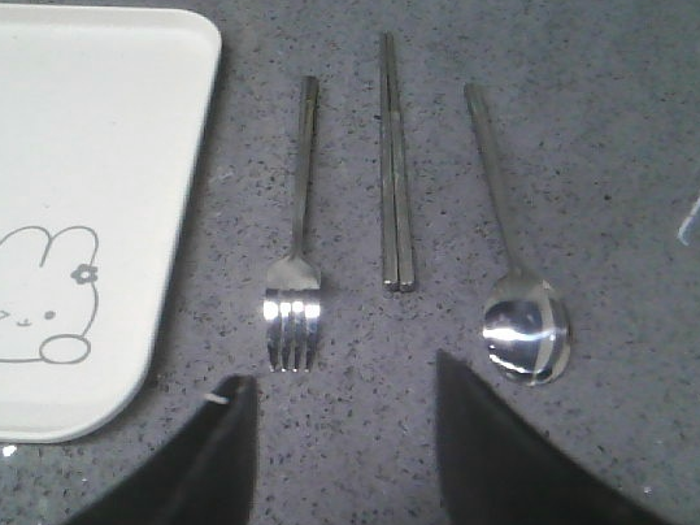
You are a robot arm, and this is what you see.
Prompt: What's the spatial distance between the surface at (165, 286) and the surface at (453, 454)? Roughly is fine.
Response: 8 in

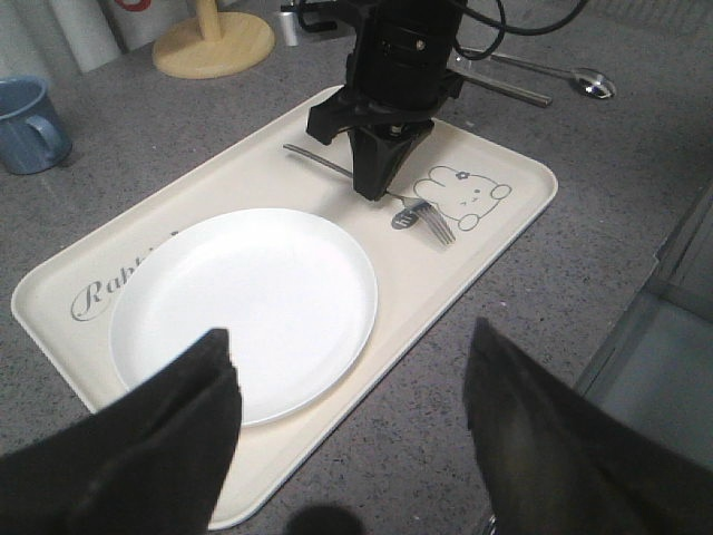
Prompt: What's the spatial distance between the surface at (414, 128) and the surface at (37, 262)? Roughly is fine.
Response: 13 in

